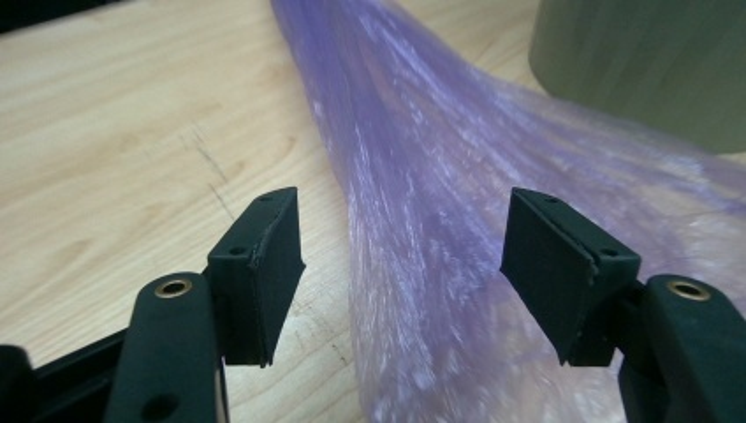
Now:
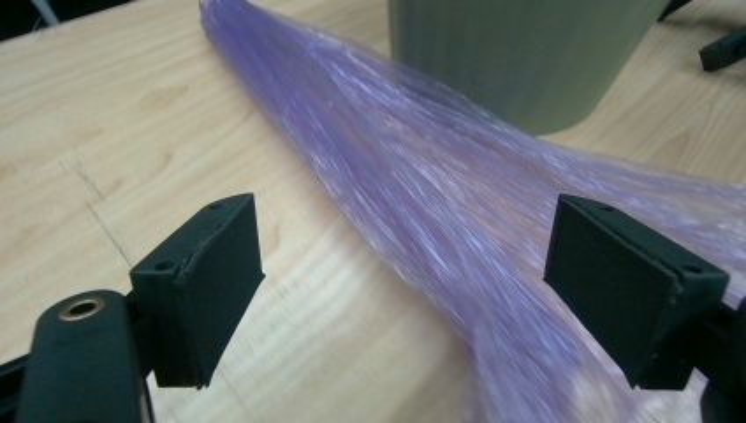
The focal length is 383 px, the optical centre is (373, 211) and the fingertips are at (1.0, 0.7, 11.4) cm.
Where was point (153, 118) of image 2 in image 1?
[272, 96]
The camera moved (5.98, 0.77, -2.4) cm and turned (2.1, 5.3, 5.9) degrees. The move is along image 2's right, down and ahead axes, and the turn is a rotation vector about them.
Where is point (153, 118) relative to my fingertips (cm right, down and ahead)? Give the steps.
Match in image 1: (272, 96)
Lens distortion: small
Without the rotation = (272, 96) rotated by (-2.1, -5.3, -5.9) degrees = (223, 121)
Shift in x = 223 - 153 = 70 px
Pixels from centre = 223 - 373 = -150 px
Depth = (focal length · move right - pixels from centre · move ahead) / shift = (383 · 5.98 - (-150) · (-2.4)) / 70 = (2290.34 - 360) / 70 = 1930.34 / 70 = 27.6 cm
Right of the camera = (x - centre x) · depth / focal length = (153 - 373) · 27.6 / 383 = -15.9 cm
Down from the camera = (y - centre y) · depth / focal length = (118 - 211) · 27.6 / 383 = -6.7 cm
From the fingertips = (right, down, depth) - fingertips = (-15.9, -6.7, 27.6) - (1.0, 0.7, 11.4) = (-16.9, -7.4, 16.2) cm
Between the fingers? no
